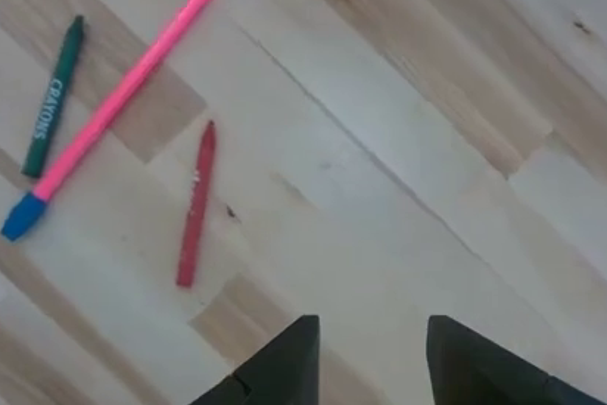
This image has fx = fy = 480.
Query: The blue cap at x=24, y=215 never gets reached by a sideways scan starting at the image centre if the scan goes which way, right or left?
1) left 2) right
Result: 2
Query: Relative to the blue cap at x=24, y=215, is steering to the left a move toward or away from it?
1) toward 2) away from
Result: 1
